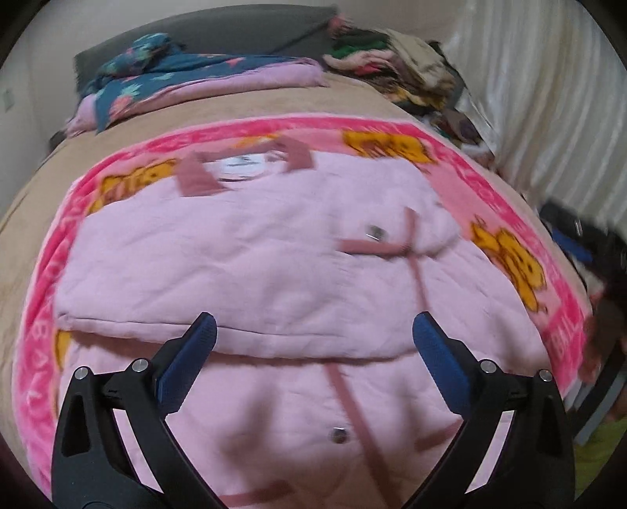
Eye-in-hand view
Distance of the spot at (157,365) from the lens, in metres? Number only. 0.064
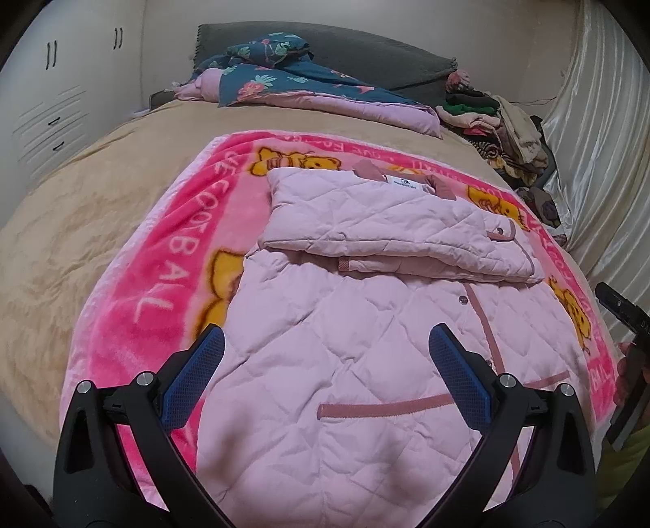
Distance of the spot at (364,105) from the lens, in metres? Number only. 1.114
